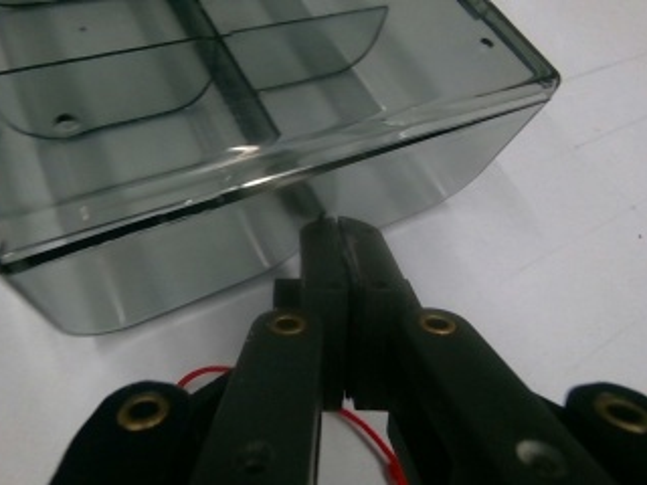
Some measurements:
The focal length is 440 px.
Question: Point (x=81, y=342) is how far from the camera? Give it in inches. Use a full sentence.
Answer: From the lens, point (x=81, y=342) is about 3.9 inches away.

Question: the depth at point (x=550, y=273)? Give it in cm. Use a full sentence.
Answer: From the viewpoint of this photo, point (x=550, y=273) is 13.9 centimeters away.

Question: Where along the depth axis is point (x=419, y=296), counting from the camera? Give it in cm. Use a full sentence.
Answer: The z-distance from the camera to point (x=419, y=296) is 12.4 centimeters.

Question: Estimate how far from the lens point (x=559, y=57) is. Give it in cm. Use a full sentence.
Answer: Relative to the camera, point (x=559, y=57) sits at a depth of 20.2 centimeters.

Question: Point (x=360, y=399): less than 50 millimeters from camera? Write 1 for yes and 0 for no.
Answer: 0

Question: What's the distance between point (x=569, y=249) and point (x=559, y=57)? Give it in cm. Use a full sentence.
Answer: The distance separating point (x=569, y=249) and point (x=559, y=57) is roughly 10.6 centimeters.

